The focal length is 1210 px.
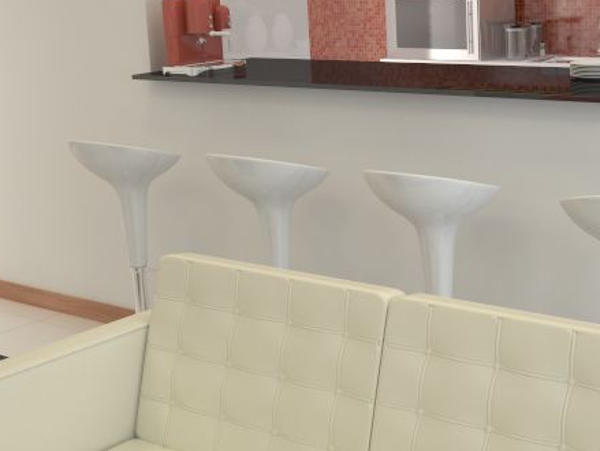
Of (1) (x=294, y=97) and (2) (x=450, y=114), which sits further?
(1) (x=294, y=97)

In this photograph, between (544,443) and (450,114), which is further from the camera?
(450,114)

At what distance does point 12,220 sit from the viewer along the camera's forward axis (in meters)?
6.21

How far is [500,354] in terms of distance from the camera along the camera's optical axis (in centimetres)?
258

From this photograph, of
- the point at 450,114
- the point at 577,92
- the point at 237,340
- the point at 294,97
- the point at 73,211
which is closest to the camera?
the point at 237,340

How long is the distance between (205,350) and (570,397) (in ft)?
3.45

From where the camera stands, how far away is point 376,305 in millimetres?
2802

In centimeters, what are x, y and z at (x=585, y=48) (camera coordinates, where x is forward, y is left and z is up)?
(728, -175, 108)

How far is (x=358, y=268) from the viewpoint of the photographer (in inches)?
186

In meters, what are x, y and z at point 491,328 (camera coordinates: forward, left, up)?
(2.60, -0.41, -0.22)

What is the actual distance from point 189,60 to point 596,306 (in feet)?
6.79

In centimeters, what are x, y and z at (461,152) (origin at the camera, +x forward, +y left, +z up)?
(428, -58, 26)

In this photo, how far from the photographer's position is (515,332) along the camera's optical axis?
255 cm

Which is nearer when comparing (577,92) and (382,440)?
(382,440)

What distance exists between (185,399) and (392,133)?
163 cm

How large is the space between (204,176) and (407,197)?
1.61 m

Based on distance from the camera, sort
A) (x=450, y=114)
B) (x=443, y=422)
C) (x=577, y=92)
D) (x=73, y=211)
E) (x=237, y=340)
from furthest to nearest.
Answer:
(x=73, y=211) > (x=450, y=114) > (x=577, y=92) > (x=237, y=340) > (x=443, y=422)

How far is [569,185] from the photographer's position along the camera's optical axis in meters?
4.01

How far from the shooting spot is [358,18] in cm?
841

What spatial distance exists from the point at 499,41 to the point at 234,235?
2959mm

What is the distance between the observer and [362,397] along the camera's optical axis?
9.22 feet

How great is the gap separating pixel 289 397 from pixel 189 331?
1.26 feet

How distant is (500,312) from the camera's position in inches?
102
